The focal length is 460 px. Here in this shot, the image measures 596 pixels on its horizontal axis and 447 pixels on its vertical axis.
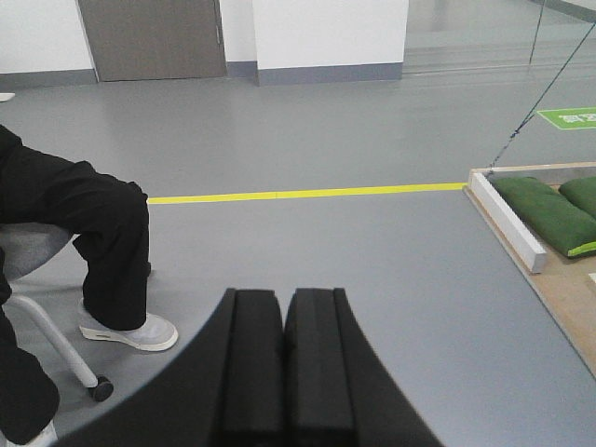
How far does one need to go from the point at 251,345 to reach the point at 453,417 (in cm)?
110.9

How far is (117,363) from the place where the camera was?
1217 mm

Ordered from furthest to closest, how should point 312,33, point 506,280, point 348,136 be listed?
1. point 312,33
2. point 348,136
3. point 506,280

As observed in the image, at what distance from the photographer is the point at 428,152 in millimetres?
2158

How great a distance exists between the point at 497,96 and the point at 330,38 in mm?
1073

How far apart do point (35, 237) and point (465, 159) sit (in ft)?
5.72

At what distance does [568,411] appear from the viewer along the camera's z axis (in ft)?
3.42

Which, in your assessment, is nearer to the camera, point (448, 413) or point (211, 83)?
point (448, 413)

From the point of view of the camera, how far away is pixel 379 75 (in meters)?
3.08

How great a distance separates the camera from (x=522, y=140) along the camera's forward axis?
2.25m

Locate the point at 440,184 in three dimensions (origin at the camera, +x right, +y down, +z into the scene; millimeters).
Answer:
(626, -81, 1902)

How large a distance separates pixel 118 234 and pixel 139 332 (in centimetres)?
37.8

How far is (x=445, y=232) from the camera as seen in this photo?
1.63m

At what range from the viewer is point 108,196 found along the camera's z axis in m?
0.95

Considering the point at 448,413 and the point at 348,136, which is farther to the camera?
the point at 348,136

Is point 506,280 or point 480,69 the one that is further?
point 480,69

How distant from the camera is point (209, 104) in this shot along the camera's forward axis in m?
2.85

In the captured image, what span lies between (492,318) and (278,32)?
2243mm

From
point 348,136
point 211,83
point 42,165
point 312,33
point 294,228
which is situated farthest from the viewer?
point 211,83

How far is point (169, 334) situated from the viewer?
4.111 feet

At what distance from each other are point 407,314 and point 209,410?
1315 mm

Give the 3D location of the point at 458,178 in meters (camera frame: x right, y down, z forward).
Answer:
(0.717, -0.110, 1.941)

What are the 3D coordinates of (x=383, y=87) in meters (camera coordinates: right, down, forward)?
(0.613, -0.755, 2.966)
